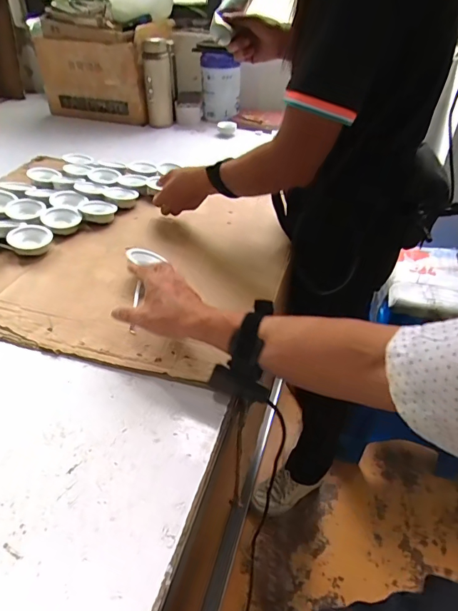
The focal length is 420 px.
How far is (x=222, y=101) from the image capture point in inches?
58.52

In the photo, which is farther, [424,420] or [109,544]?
[109,544]

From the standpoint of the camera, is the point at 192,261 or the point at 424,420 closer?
the point at 424,420

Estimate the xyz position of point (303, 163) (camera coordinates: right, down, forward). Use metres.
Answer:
(0.107, -0.204, 0.602)

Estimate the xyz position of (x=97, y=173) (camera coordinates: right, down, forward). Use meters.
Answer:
(-0.312, -0.312, 0.992)

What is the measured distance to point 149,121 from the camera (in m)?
1.46

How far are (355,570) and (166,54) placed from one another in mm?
1557

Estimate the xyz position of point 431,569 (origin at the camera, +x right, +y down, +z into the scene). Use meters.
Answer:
(0.521, 0.677, 1.074)

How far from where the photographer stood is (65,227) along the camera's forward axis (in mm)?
811

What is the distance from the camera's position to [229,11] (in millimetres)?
740

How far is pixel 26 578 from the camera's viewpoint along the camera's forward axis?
358mm

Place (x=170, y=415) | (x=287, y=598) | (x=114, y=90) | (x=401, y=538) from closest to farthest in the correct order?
(x=170, y=415), (x=287, y=598), (x=401, y=538), (x=114, y=90)

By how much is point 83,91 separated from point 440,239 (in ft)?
4.14

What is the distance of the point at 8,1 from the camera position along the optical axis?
61.77 inches

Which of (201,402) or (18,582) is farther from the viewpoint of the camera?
(201,402)

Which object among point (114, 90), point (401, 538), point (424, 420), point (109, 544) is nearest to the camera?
point (424, 420)

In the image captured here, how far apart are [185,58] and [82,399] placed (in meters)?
1.37

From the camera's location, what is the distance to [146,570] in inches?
14.27

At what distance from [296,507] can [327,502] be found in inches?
3.69

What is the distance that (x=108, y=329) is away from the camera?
594 millimetres

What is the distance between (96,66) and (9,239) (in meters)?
0.88

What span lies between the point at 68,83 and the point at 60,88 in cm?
5.2

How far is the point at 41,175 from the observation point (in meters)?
0.98
